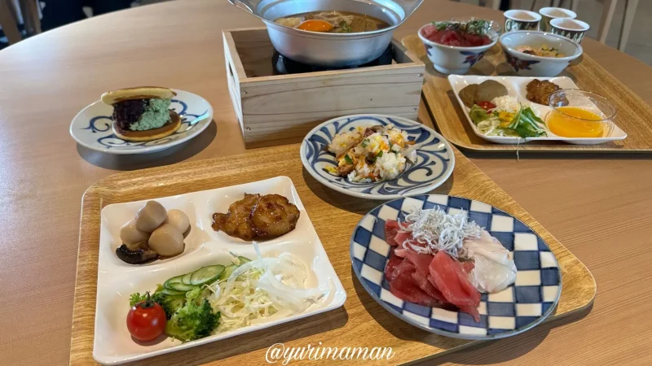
From the viewpoint of this photo, the white plate with blue rim seen at (491, 307) is 54 cm away.
Of the shredded cabbage seen at (262, 291) and the wooden serving box, the one with the larger depth is the wooden serving box.
Of pixel (433, 302) and the white square plate seen at (520, 96), the more distant from the viewpoint is the white square plate seen at (520, 96).
From the white square plate seen at (520, 96) to the white plate with blue rim seen at (491, 307) it is 43 cm.
A string stretched from the wooden serving box seen at (310, 91) to the shredded cabbage seen at (262, 291) would measure 28 cm.
The real-world distance between pixel (433, 302) and pixel (545, 163) is approximately 30 cm.
Straight-line distance, pixel (1, 150) to pixel (12, 130): 4 cm.
